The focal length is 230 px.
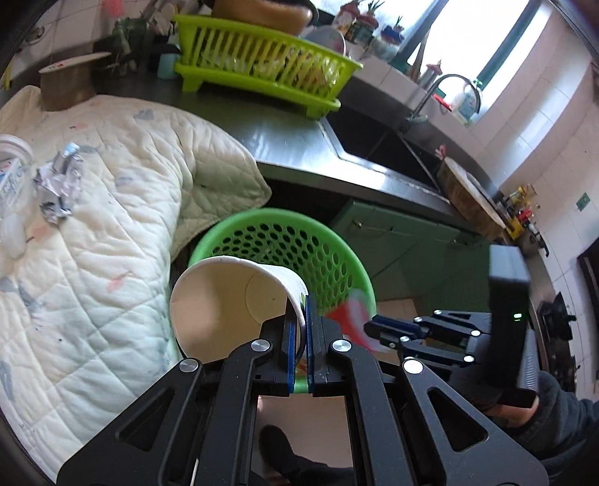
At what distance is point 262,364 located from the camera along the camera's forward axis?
0.240ft

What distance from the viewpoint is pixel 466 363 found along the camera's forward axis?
0.125m

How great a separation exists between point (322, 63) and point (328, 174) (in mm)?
258

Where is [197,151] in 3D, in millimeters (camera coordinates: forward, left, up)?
(281, 145, 125)

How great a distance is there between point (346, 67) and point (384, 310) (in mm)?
1202

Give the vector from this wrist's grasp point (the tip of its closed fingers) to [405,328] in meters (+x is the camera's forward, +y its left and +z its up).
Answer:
(0.064, -0.100, -0.048)

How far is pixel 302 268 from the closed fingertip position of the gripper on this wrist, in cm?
31.3

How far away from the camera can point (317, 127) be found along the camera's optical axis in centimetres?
48.6

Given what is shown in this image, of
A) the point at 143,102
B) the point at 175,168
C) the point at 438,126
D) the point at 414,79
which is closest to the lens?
the point at 175,168

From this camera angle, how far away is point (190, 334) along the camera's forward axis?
0.392 feet

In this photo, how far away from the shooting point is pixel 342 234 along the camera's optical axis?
21.16 inches

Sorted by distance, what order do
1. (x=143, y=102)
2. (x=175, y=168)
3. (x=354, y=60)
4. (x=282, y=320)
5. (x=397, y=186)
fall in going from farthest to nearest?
1. (x=354, y=60)
2. (x=397, y=186)
3. (x=143, y=102)
4. (x=175, y=168)
5. (x=282, y=320)

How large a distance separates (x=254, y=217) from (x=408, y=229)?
43.4 centimetres

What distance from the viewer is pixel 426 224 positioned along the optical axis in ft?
1.894

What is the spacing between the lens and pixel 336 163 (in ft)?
1.371

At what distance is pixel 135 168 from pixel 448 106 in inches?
48.26

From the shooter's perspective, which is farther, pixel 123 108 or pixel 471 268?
pixel 471 268

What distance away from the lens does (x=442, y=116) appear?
82.8 centimetres

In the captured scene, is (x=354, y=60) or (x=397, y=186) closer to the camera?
(x=397, y=186)

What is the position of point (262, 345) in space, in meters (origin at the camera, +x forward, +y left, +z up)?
(0.080, 0.015, -0.039)

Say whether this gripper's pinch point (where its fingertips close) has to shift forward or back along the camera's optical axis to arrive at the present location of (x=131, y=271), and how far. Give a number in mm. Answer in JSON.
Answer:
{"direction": "forward", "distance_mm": 27}

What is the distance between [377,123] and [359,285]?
722 millimetres

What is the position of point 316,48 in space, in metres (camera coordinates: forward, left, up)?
(0.336, -0.031, 0.383)

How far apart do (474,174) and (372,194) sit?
1222 mm

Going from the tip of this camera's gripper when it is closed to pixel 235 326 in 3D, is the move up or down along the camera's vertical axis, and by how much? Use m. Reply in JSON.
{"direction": "down", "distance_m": 0.022}

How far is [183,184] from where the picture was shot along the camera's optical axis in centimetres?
27.3

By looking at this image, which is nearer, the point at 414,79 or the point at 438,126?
the point at 414,79
